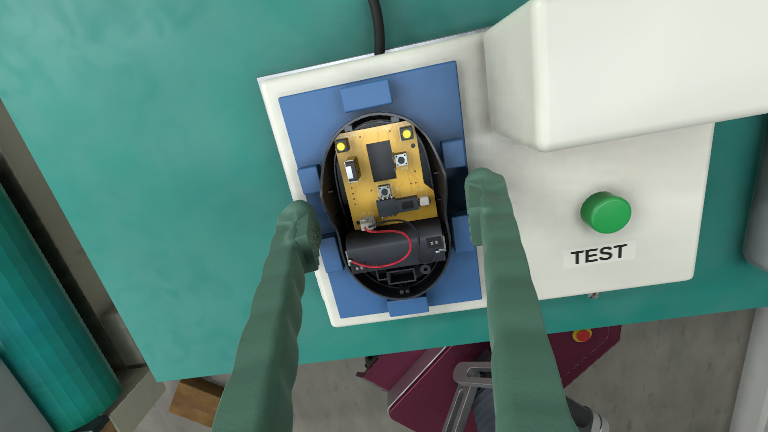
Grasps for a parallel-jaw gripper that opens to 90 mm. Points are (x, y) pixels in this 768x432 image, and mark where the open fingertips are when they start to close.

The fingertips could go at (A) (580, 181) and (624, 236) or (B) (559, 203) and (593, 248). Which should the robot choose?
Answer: A

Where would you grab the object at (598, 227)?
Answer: [[576, 241], [629, 175]]

